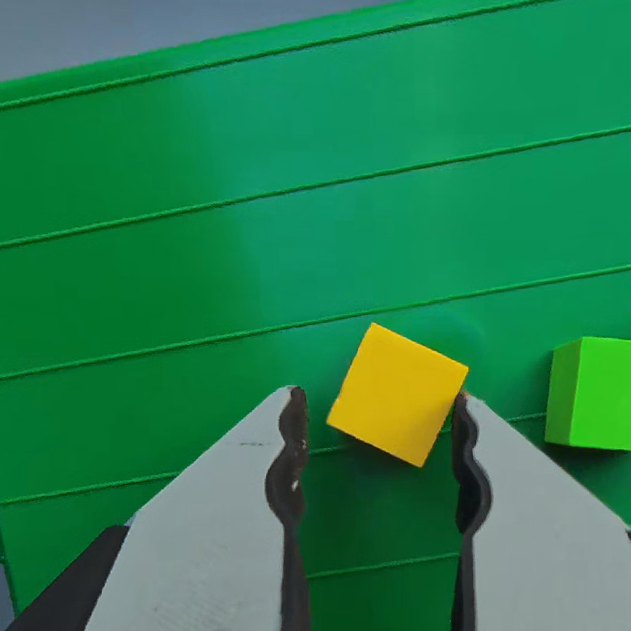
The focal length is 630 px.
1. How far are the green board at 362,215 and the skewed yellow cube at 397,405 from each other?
~5.7 cm.
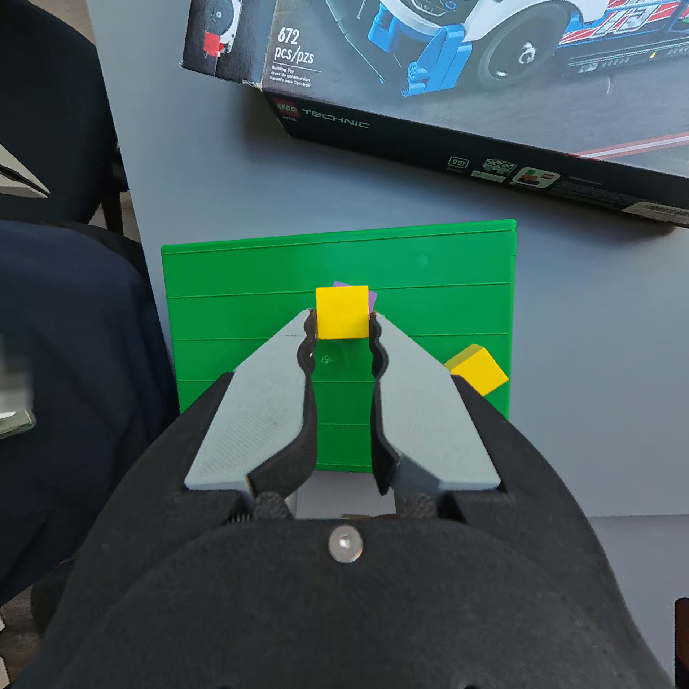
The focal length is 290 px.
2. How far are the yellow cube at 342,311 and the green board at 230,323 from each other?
~12.7 cm.
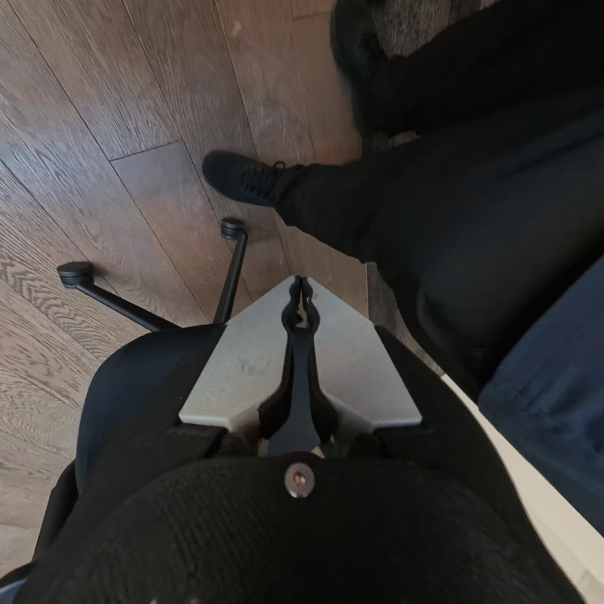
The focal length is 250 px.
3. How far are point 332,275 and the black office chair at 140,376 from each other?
~79.8 cm.
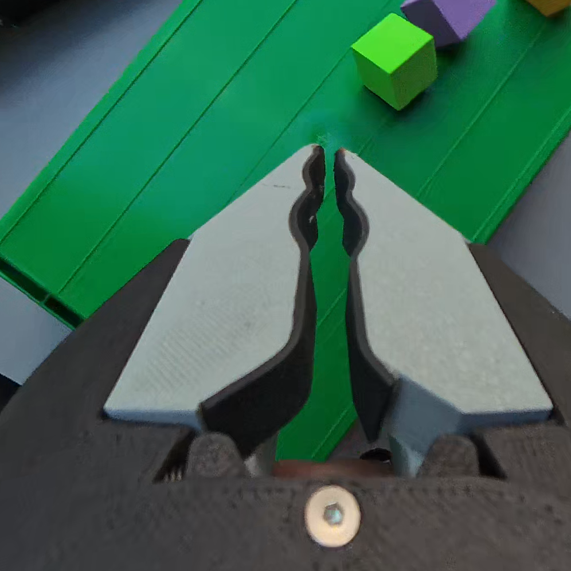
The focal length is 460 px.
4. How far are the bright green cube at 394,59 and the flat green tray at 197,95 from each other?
~9.2 cm.
